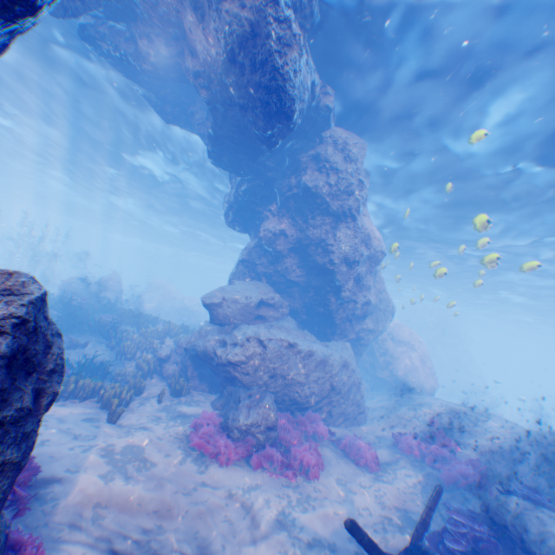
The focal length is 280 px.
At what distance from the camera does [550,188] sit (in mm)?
12758

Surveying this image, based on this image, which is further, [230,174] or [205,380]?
[230,174]

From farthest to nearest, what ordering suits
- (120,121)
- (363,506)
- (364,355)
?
(364,355) > (120,121) > (363,506)

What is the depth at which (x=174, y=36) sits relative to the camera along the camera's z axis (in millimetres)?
8023

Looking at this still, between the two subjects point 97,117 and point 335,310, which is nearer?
point 335,310

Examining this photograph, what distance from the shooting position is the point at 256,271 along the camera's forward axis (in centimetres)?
1409

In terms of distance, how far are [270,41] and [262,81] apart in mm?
868

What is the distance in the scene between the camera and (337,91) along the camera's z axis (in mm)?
10523

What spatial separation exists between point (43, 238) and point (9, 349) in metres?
31.0

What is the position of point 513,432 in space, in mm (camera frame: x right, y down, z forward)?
(9307, 6097, 10930)

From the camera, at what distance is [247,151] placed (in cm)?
1095

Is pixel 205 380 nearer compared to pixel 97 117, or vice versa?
pixel 205 380

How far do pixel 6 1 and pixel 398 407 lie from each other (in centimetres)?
1737

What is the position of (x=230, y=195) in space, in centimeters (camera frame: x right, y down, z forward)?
(-239, -414, 1401)

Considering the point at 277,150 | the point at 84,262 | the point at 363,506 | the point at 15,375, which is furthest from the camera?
the point at 84,262

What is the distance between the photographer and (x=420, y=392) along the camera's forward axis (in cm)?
1748

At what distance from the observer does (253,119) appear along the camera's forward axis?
872cm

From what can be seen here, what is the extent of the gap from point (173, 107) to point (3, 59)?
9.26 meters

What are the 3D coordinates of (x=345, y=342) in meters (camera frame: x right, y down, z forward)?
(3.23, 3.10, 13.15)

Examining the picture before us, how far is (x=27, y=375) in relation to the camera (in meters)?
2.93

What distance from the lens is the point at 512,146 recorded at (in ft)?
36.1

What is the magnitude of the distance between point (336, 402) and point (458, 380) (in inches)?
1413

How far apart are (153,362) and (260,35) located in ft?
40.4
